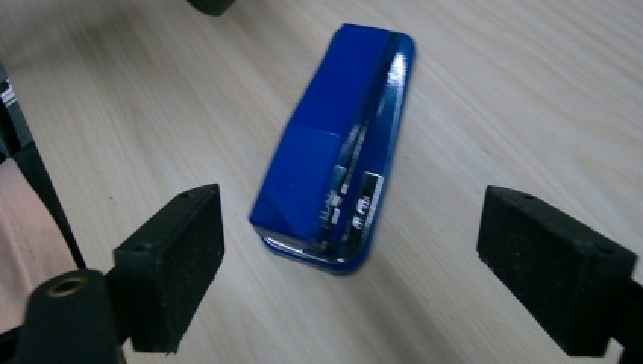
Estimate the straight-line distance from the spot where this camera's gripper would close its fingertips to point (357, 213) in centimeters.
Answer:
5.3

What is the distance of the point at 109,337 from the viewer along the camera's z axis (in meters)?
0.05

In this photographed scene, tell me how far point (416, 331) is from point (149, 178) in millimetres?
168

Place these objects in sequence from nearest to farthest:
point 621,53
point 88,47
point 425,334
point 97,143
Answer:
point 425,334, point 621,53, point 97,143, point 88,47

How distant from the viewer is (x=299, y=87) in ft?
0.64

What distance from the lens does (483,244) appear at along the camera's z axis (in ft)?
0.32

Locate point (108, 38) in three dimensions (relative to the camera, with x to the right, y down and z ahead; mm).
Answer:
(-153, -103, 235)

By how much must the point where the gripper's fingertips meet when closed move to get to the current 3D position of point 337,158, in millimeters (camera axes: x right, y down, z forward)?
(-1, -17, 41)

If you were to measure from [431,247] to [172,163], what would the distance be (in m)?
0.15

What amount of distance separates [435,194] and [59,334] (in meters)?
0.15

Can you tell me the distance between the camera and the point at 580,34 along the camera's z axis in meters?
0.18

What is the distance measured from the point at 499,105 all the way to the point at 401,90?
0.170 ft

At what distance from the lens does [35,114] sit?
22.6cm

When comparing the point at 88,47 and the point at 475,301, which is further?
the point at 88,47

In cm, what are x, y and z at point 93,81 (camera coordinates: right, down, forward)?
(-15.7, -6.9, 22.5)

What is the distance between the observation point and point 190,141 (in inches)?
7.80

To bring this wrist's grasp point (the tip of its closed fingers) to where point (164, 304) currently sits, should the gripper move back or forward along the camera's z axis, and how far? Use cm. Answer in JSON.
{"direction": "back", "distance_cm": 4.7}

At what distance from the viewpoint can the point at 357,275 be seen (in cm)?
16.0

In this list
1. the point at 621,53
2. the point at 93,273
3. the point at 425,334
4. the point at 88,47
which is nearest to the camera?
the point at 93,273

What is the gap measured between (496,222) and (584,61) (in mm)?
142

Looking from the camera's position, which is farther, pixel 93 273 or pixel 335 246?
pixel 335 246

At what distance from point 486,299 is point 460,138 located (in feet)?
0.26

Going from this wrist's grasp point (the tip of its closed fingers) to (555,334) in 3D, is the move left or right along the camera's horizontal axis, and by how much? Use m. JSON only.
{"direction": "right", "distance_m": 0.043}

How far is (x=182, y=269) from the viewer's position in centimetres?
7.3

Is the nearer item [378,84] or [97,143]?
[378,84]

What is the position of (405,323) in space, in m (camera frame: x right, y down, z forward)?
(0.039, 0.065, 0.150)

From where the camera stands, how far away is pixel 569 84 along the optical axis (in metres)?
0.17
